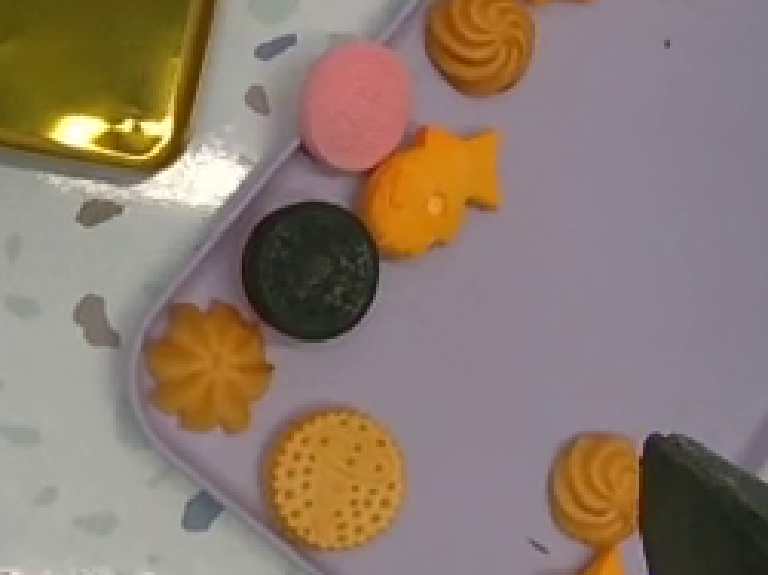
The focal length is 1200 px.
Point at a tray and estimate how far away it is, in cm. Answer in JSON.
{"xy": [708, 221], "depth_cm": 46.4}
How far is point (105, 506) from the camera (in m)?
0.386
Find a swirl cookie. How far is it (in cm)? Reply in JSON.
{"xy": [475, 25], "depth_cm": 42.0}
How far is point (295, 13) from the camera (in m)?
0.415
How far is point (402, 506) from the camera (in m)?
0.416
